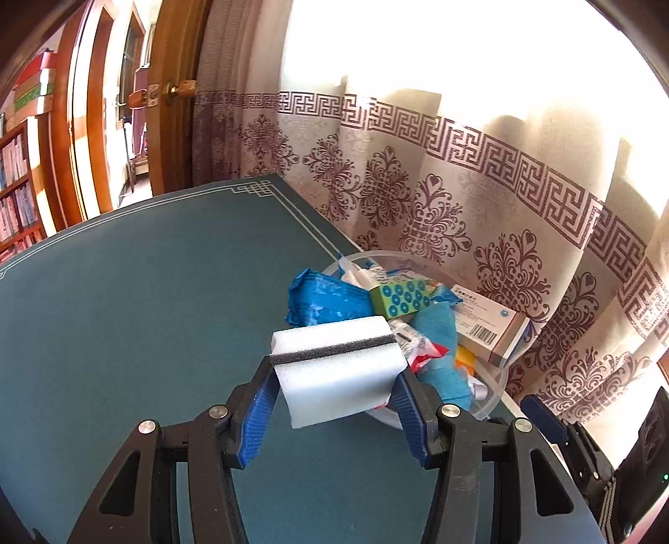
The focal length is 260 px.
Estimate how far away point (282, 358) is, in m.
0.09
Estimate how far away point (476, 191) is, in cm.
26.0
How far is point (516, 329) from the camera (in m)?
0.21
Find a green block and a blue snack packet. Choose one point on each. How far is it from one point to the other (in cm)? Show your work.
Green block: at (393, 299), depth ≈ 21.5 cm
Blue snack packet: at (319, 299), depth ≈ 19.6 cm
Difference across the image ≈ 6.2 cm
Depth difference = 21.5 − 19.6 = 1.9 cm
Straight-line distance = √(difference across the image² + depth difference²) = √(6.2² + 1.9²) = 6.5 cm
